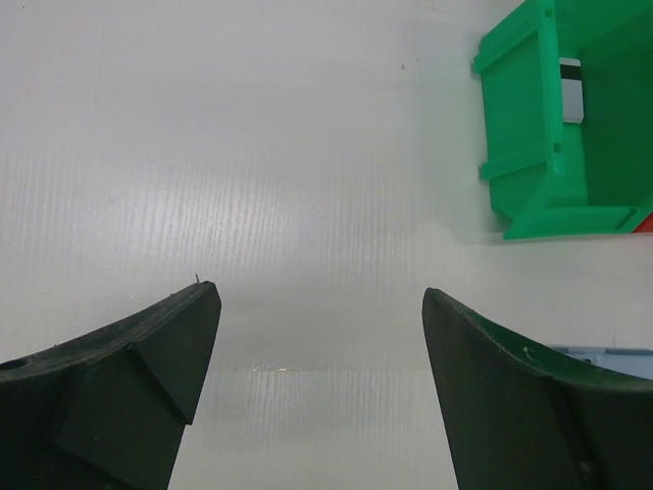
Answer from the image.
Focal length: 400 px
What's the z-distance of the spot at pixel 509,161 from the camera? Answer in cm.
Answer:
29.0
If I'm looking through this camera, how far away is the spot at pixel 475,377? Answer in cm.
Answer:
9.2
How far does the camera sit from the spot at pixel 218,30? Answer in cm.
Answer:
28.1
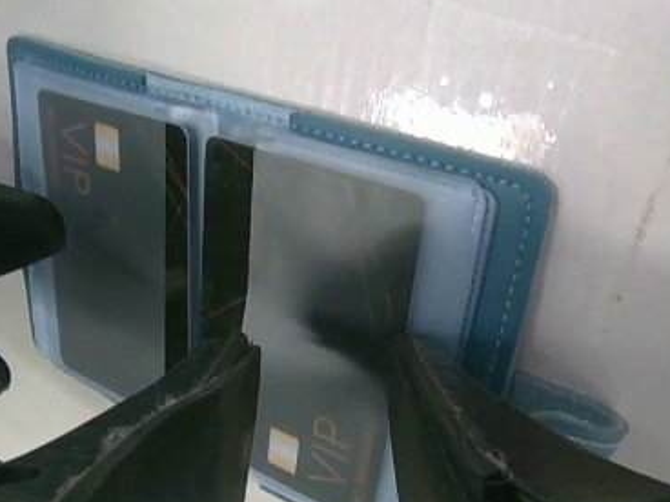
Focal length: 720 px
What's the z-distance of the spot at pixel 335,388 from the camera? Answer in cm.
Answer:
16.3
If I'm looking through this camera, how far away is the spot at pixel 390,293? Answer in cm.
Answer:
14.8
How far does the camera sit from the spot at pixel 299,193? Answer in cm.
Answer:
15.4
